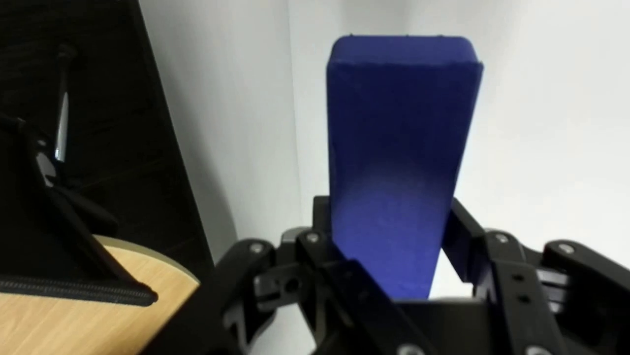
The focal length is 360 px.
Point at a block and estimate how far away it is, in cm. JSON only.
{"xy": [393, 147], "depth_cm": 13.5}
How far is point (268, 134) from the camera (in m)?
0.668
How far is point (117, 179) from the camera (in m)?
1.307
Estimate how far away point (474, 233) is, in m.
0.131
